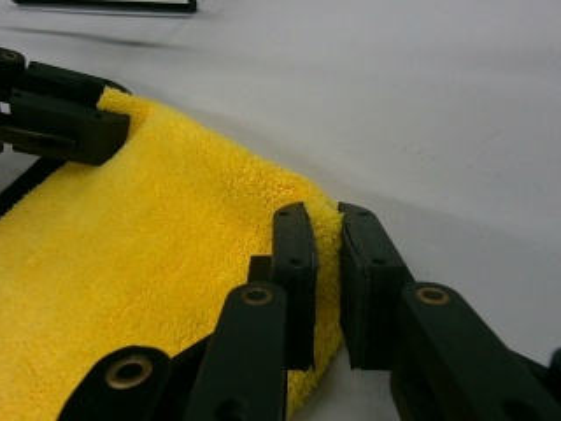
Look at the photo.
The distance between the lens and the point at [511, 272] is 98 millimetres.
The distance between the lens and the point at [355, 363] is 77 millimetres.
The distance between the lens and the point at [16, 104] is 136 millimetres.
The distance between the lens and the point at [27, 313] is 117 millimetres.
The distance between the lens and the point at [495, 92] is 122 millimetres.
